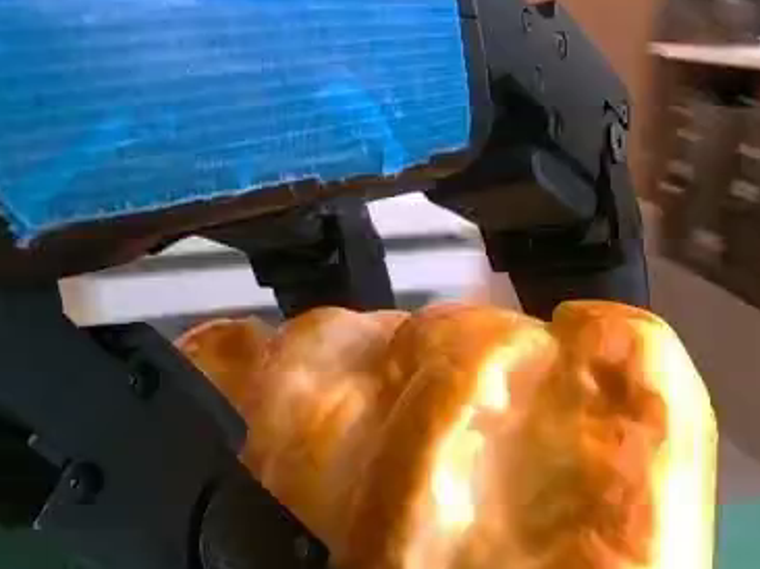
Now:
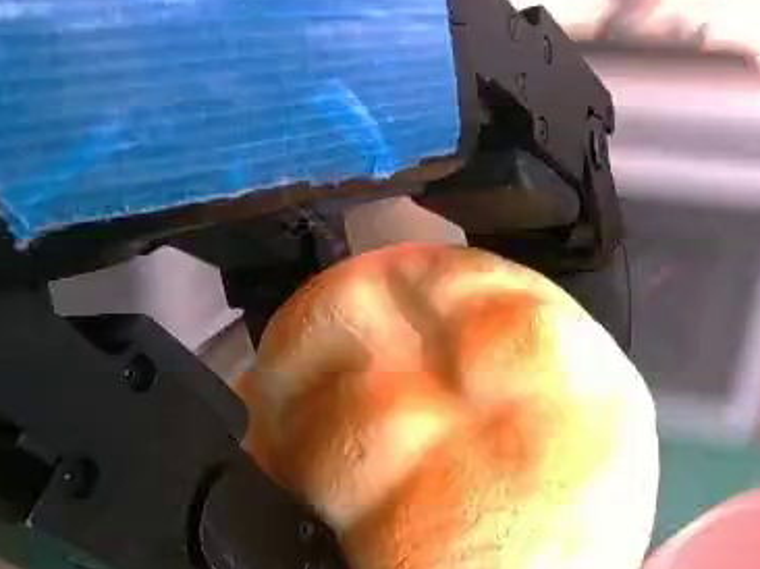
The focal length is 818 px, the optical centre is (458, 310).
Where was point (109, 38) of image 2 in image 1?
on the gripper
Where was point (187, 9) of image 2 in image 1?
on the gripper
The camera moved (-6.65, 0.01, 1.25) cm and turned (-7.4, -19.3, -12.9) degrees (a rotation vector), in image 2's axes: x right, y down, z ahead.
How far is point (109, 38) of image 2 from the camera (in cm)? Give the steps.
In image 1: it moves with the camera, so can't triangulate
Estimated depth ≈ 5.7 cm
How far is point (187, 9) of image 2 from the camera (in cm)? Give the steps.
In image 1: it moves with the camera, so can't triangulate
Estimated depth ≈ 6.1 cm
